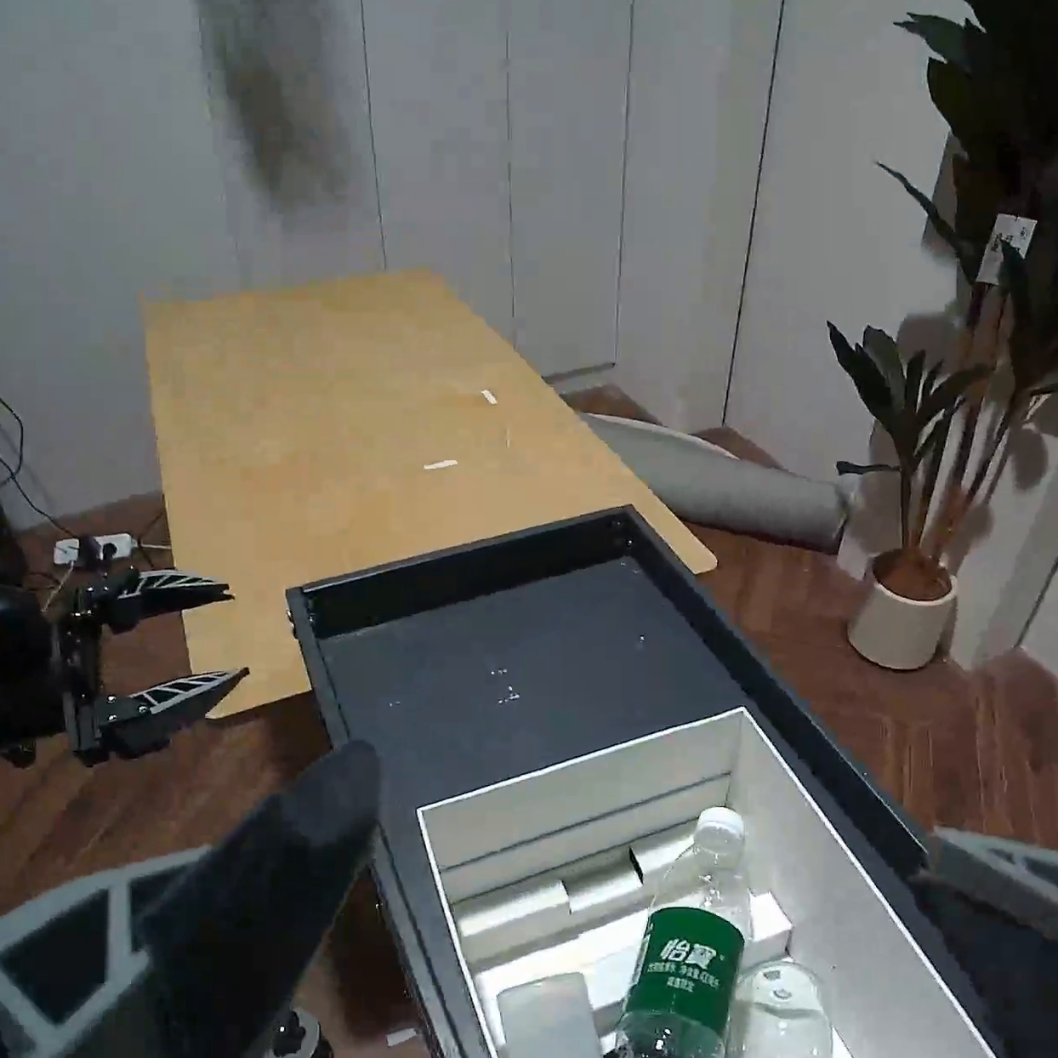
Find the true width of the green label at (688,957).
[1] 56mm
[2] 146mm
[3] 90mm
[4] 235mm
1
